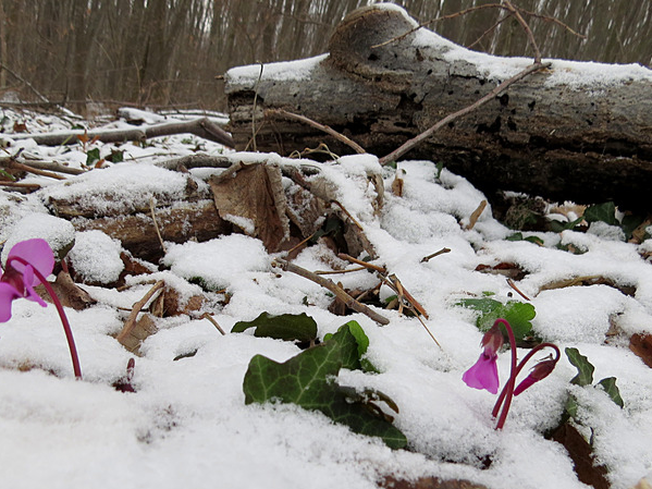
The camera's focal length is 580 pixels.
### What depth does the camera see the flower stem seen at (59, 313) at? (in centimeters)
22.3 centimeters

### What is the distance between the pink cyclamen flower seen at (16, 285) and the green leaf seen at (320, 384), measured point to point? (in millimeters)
123 millimeters

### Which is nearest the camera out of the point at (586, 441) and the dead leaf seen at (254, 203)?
the point at (586, 441)

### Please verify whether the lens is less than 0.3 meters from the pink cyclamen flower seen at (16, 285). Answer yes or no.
yes

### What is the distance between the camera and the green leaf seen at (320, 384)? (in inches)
8.9 inches

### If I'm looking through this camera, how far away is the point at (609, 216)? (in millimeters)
625 millimeters

